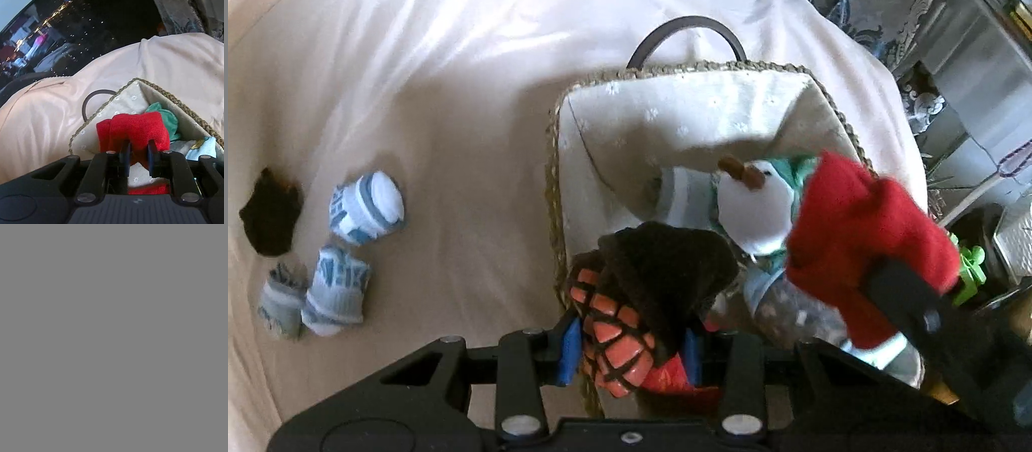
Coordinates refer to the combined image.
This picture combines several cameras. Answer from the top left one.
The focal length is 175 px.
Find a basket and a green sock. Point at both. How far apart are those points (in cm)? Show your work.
Basket: pixel (181, 105), depth ~ 24.2 cm
Green sock: pixel (167, 114), depth ~ 25.0 cm
Difference across the image ~ 2.3 cm
Depth difference = 25.0 - 24.2 = 0.8 cm
Straight-line distance = sqrt(difference across the image**2 + depth difference**2) = sqrt(2.3**2 + 0.8**2) = 2.4 cm
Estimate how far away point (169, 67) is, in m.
0.445
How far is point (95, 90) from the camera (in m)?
0.543
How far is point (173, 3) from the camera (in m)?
0.513
